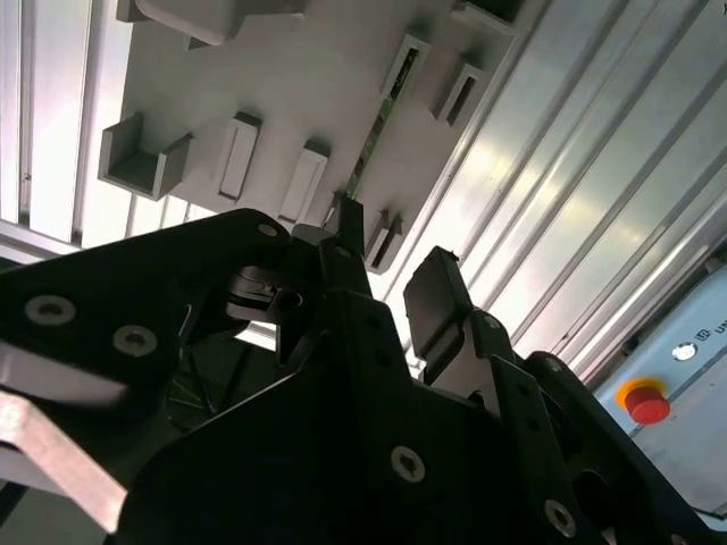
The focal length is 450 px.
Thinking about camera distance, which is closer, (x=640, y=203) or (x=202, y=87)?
(x=202, y=87)

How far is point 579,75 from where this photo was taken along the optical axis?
10.69 inches

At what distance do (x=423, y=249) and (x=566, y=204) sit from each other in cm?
10.5

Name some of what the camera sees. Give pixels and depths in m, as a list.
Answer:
- red button (645,400): 0.339 m

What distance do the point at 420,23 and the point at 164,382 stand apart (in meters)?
0.253

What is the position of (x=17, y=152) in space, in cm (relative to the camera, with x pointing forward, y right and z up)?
(31.4, -24.3, 8.2)

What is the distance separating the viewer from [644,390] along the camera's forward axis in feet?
1.138

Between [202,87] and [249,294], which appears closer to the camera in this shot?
[249,294]

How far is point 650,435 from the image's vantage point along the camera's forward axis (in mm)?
388

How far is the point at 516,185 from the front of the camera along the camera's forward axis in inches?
12.18

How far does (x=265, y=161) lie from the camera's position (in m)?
0.300

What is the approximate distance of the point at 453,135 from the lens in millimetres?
287

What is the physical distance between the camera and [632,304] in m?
0.355

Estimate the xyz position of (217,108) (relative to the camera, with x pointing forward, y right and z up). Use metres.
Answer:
(0.284, -0.091, 0.102)

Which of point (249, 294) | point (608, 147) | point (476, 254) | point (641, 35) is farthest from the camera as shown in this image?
point (476, 254)

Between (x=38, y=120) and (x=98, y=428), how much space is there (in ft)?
1.056

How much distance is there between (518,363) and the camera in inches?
4.82

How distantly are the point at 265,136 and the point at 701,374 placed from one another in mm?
373
